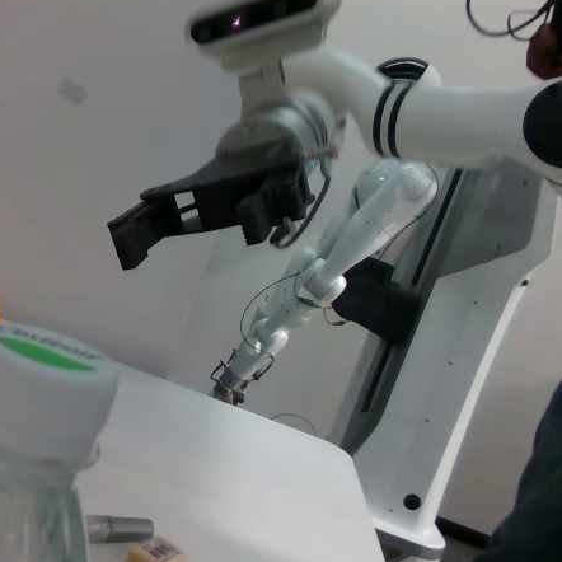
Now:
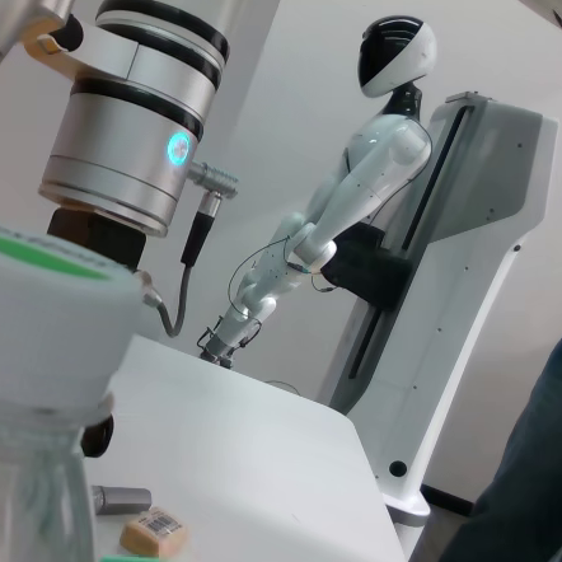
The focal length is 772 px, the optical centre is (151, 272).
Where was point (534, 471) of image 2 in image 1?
[541, 504]
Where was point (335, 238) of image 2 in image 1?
[344, 273]
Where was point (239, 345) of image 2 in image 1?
[253, 378]
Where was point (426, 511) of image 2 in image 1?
[441, 544]
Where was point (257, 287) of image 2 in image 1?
[269, 321]
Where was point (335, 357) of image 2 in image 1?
[347, 391]
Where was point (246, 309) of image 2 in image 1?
[258, 343]
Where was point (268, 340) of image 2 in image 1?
[283, 372]
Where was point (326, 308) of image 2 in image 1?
[338, 341]
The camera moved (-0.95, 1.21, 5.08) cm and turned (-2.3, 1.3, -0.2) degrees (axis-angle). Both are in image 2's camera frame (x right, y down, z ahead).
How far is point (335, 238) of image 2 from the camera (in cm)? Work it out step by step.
Same point in image 1: (344, 273)
Lens distortion: small
With the camera's turn undone = (344, 273) rotated by (2.3, -1.3, 0.2) degrees = (326, 243)
Shift in x = 326 - 335 = -9 px, too small to triangulate
Depth ~ 200.2 cm
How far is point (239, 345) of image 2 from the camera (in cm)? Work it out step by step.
Same point in image 1: (253, 378)
Lens distortion: small
With the camera's turn undone = (253, 378) rotated by (2.3, -1.3, 0.2) degrees = (234, 347)
Shift in x = 234 - 239 = -5 px, too small to triangulate
Depth ~ 202.6 cm
